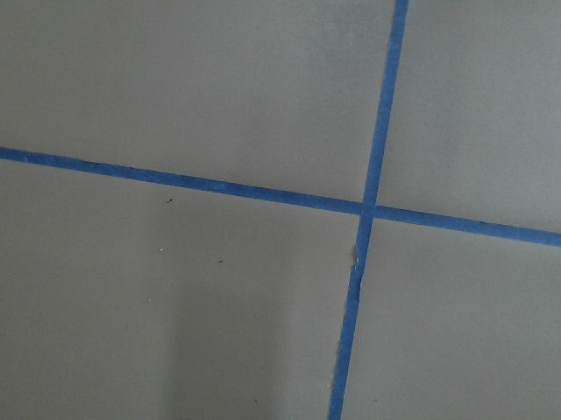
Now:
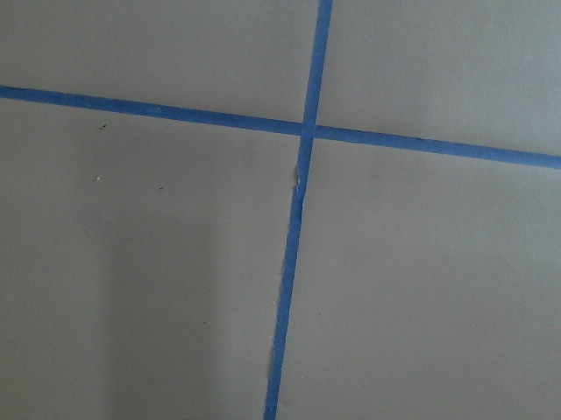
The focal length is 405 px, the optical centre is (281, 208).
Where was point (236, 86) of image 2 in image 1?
[298, 165]
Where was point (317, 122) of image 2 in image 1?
[377, 203]
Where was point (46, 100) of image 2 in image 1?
[119, 174]
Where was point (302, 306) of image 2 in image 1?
[357, 390]
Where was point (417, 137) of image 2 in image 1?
[481, 221]
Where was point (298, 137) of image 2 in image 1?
[358, 217]
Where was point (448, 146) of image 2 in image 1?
[514, 231]
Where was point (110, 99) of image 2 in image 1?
[178, 175]
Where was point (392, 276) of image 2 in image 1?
[453, 365]
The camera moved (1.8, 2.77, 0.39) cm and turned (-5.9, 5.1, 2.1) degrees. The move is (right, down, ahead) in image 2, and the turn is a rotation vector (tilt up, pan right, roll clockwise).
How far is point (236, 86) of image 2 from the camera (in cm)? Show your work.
Same point in image 1: (298, 165)
Lens distortion: small
Without the rotation = (298, 165) rotated by (5.9, -5.1, -2.1) degrees = (259, 122)
Shift in y = 122 − 86 = 36 px
Pixels from centre = 122 − 208 = -86 px
Depth = (focal length × move down − pixels from centre × move ahead) ÷ shift = (405 × 2.77 − (-86) × 0.39) ÷ 36 = (1121.85 − (-33.54)) ÷ 36 = 1155.39 ÷ 36 = 32.1 cm
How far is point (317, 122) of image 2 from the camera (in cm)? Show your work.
Same point in image 1: (377, 203)
Lens distortion: small
Without the rotation = (377, 203) rotated by (5.9, -5.1, -2.1) degrees = (339, 159)
Shift in y = 159 − 122 = 37 px
Pixels from centre = 159 − 208 = -49 px
Depth = (focal length × move down − pixels from centre × move ahead) ÷ shift = (405 × 2.77 − (-49) × 0.39) ÷ 37 = (1121.85 − (-19.11)) ÷ 37 = 1140.96 ÷ 37 = 30.8 cm
